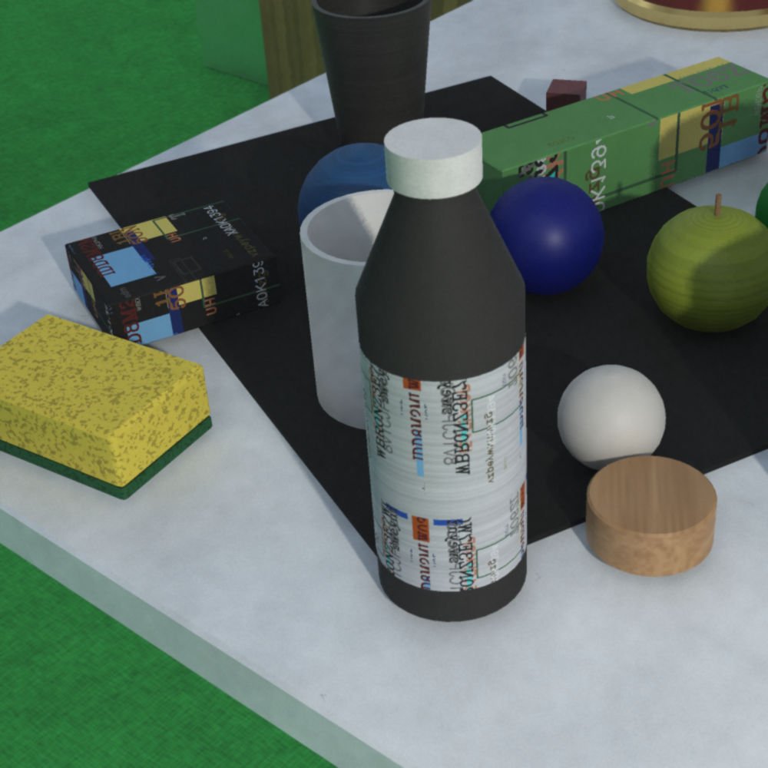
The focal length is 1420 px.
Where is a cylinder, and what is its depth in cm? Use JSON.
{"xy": [650, 515], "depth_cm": 52.3}
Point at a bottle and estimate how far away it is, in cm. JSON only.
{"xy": [444, 382], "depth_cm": 45.4}
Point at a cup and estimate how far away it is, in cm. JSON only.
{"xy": [374, 63], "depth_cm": 78.0}
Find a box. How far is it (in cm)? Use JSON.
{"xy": [173, 273], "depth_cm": 67.9}
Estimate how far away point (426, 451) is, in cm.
47.1
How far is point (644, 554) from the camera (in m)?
0.520
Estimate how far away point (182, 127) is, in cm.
281.5
